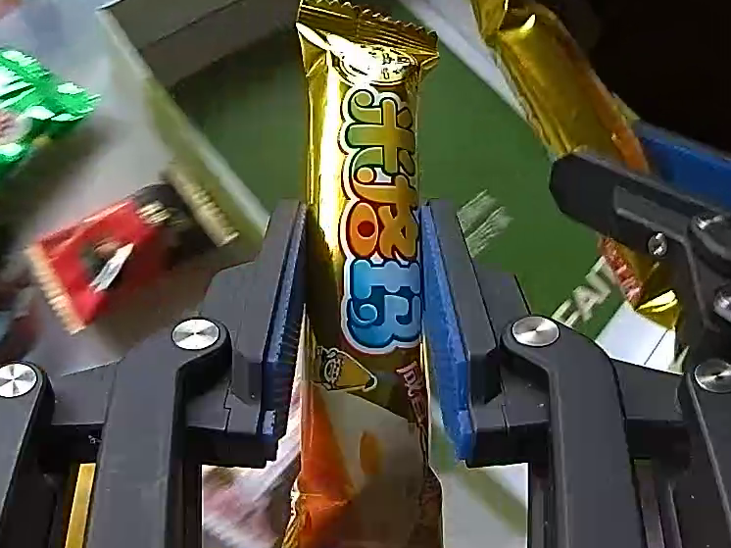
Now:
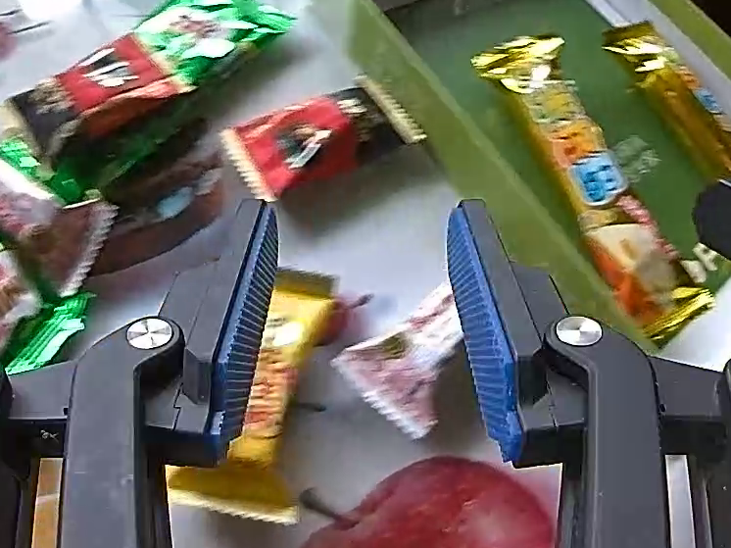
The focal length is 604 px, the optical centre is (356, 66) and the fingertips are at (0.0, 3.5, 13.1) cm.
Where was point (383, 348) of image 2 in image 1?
[213, 477]
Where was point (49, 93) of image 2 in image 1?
out of view
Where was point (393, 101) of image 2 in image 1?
[202, 194]
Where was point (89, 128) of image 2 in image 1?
out of view
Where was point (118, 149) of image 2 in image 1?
out of view
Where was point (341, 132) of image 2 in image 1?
[144, 245]
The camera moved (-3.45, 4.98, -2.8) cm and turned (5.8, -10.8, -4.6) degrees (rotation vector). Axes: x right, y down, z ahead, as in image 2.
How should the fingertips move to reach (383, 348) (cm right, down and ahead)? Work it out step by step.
Match in image 1: (213, 477)
Lens distortion: too large to triangulate
Depth ≈ 16.7 cm
Right of the camera ≈ 0.8 cm
Down from the camera ≈ 8.4 cm
Offset = (right, down, depth) - fingertips = (0.8, 8.4, 16.7) - (0.0, 3.5, 13.1) = (0.8, 4.9, 3.6) cm
Would closing now pinch that exact spot? no
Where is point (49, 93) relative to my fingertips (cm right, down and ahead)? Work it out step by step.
Match in image 1: out of view, so can't triangulate
Depth ≈ 19.9 cm
Right of the camera ≈ -11.2 cm
Down from the camera ≈ 1.0 cm
Offset = (right, down, depth) - fingertips = (-11.2, 1.0, 19.9) - (0.0, 3.5, 13.1) = (-11.2, -2.5, 6.8) cm
Would closing now pinch that exact spot? no
